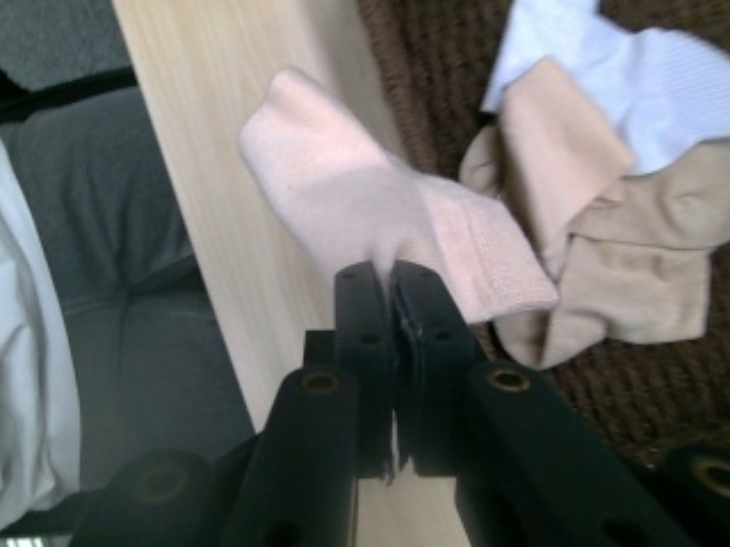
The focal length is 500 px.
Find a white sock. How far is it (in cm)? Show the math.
Position in the image: (655, 78)
Endpoints: (633, 172), (683, 33)
Size in the image = √((683 − 633)² + (172 − 33)²) = 148 px
Physical size ≈ 8.6 cm
Distance = focal length × physical size / size in the image = 500 × 8.6 / 148 = 29.1 cm
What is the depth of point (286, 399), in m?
0.067
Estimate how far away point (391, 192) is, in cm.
14.1
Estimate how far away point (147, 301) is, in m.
0.491
